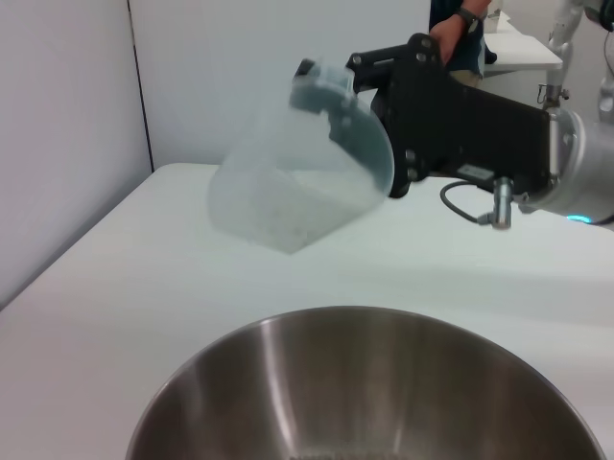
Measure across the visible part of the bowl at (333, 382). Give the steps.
Physical span ≈ 19.7 cm
Edge pixels: (167, 383), (549, 383)
Span in pixels = 549 - 167 = 382 px
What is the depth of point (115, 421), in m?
0.413
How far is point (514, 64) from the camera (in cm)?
157.6
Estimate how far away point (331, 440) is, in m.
0.371
